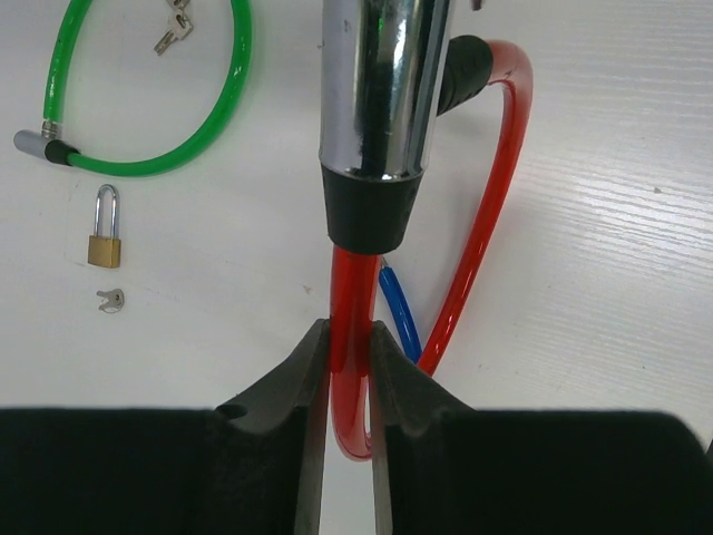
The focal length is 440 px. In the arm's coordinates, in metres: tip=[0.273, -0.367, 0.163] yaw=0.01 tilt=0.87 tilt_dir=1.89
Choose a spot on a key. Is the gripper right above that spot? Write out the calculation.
Key: pixel (179, 22)
Spot straight below the gripper: (429, 287)
Error right in the image ≈ -0.196 m
Error up in the image ≈ 0.203 m
Image right, in the arm's axes = (cos(yaw), sin(yaw)) = (cos(0.01), sin(0.01)) = (1.000, 0.010)
Image up, in the arm's axes = (-sin(yaw), cos(yaw)) = (-0.010, 1.000)
Move = error right · image right + error up · image up = -0.196 · (1.000, 0.010) + 0.203 · (-0.010, 1.000) = (-0.198, 0.201) m
New position = tip + move = (0.273, -0.367) + (-0.198, 0.201) = (0.075, -0.166) m
Length of the move = √((-0.198)² + 0.201²) = 0.282 m
Lined up (within 0.02 m)? 0.282 ≥ 0.02, so no
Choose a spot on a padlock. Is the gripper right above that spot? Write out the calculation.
Padlock: pixel (105, 250)
Spot straight below the gripper: (429, 287)
Error right in the image ≈ -0.287 m
Error up in the image ≈ 0.025 m
Image right, in the arm's axes = (cos(yaw), sin(yaw)) = (cos(0.01), sin(0.01)) = (1.000, 0.010)
Image up, in the arm's axes = (-sin(yaw), cos(yaw)) = (-0.010, 1.000)
Move = error right · image right + error up · image up = -0.287 · (1.000, 0.010) + 0.025 · (-0.010, 1.000) = (-0.287, 0.022) m
New position = tip + move = (0.273, -0.367) + (-0.287, 0.022) = (-0.014, -0.345) m
Length of the move = √((-0.287)² + 0.022²) = 0.288 m
Lined up (within 0.02 m)? 0.288 ≥ 0.02, so no
